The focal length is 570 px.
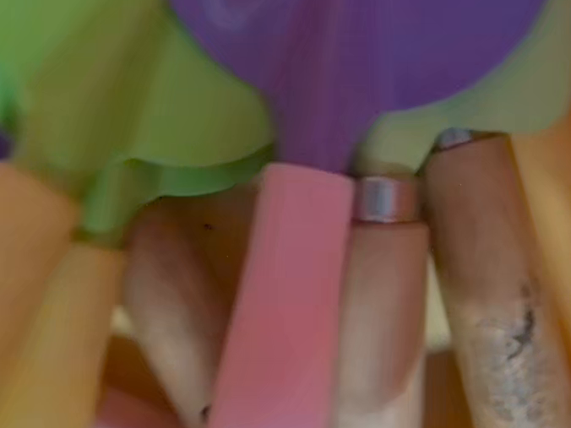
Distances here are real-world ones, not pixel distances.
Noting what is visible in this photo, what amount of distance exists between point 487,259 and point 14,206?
89 millimetres

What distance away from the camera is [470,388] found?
4.86 inches

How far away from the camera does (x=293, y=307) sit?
99mm

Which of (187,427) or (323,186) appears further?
(187,427)

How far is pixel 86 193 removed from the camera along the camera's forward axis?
0.102 metres

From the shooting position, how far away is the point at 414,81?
0.341 ft

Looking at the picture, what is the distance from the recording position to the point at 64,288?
0.341 feet

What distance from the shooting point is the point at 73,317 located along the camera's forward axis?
0.105 metres

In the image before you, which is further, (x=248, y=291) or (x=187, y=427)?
(x=187, y=427)

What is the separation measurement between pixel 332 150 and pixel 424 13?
2.8cm

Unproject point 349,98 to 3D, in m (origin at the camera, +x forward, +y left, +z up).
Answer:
(0.102, -0.011, 0.019)

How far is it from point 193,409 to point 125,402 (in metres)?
0.022

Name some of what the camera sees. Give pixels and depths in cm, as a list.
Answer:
- wooden handle (370, 413): 11.7 cm

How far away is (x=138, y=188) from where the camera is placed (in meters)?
0.111

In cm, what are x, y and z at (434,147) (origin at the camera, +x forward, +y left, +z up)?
(11.6, -3.0, 1.3)

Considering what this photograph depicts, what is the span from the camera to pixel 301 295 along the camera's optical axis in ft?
0.327
